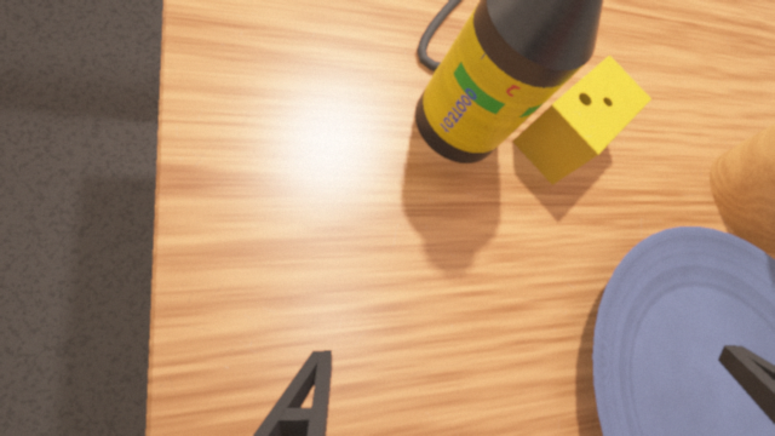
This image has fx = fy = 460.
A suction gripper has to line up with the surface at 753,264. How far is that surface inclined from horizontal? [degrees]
About 23 degrees.
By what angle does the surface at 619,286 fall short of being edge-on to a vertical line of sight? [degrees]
About 66 degrees.
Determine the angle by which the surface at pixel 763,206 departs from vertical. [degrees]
About 3 degrees.
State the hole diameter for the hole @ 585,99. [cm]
About 1.0cm.
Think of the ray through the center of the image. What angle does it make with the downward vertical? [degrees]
About 27 degrees.
